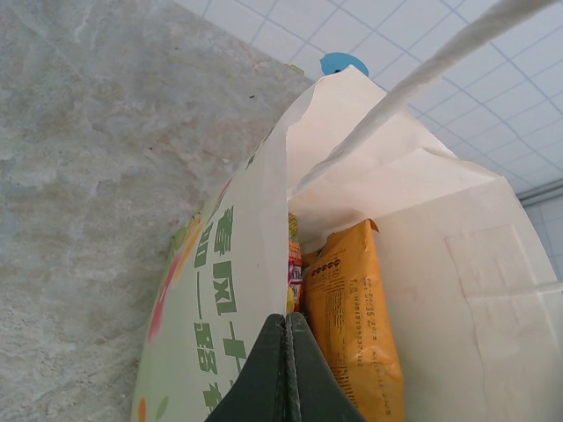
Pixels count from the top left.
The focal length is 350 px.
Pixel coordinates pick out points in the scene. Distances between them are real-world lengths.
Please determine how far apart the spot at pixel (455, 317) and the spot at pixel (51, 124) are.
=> roughly 37.6 centimetres
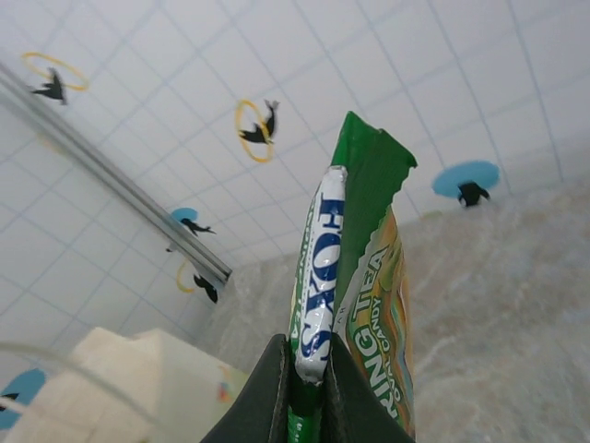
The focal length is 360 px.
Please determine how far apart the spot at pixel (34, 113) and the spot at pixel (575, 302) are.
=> roughly 81.4 centimetres
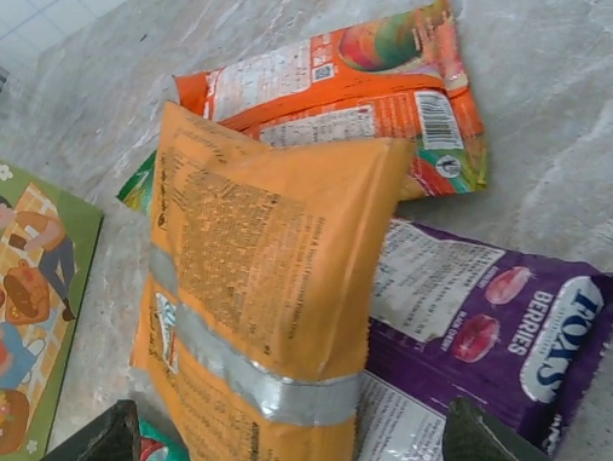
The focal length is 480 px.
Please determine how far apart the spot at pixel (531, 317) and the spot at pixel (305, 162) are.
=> roughly 9.0 centimetres
